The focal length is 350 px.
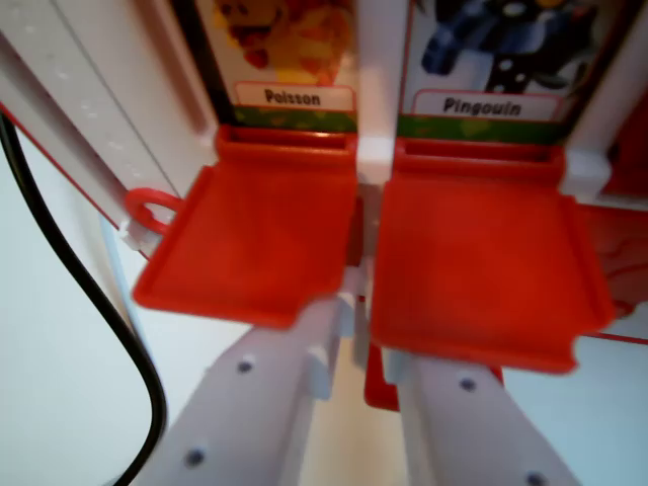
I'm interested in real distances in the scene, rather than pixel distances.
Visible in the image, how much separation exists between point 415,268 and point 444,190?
0.049 ft

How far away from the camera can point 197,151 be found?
67mm

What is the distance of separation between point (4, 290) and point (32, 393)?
4.7cm

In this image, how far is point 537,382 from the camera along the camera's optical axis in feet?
0.355

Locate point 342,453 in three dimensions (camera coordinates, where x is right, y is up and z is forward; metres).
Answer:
(0.005, -0.077, 0.123)

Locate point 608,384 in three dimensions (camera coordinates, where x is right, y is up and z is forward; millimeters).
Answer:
(83, -45, 104)

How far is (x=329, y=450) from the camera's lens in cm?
12.4

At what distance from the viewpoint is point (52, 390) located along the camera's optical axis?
14.9cm

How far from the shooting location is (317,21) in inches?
1.97

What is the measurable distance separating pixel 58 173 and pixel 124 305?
58 mm

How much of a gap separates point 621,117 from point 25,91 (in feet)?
0.318

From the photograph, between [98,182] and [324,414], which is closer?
[98,182]

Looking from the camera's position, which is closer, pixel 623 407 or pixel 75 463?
pixel 623 407

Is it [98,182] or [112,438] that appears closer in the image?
[98,182]

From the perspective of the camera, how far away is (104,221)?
0.442 feet

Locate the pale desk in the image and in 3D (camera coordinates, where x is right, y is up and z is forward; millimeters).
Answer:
(52, 405), at (-119, -75, 150)

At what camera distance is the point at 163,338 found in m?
0.134

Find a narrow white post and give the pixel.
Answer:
[376,153]

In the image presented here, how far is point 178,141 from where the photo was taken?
67 mm

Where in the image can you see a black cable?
[96,304]

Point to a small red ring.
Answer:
(151, 211)
